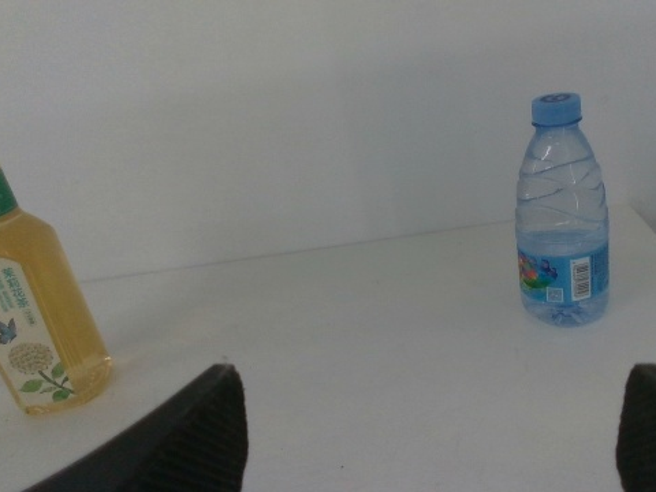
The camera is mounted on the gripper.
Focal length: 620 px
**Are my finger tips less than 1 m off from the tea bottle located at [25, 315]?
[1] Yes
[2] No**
1

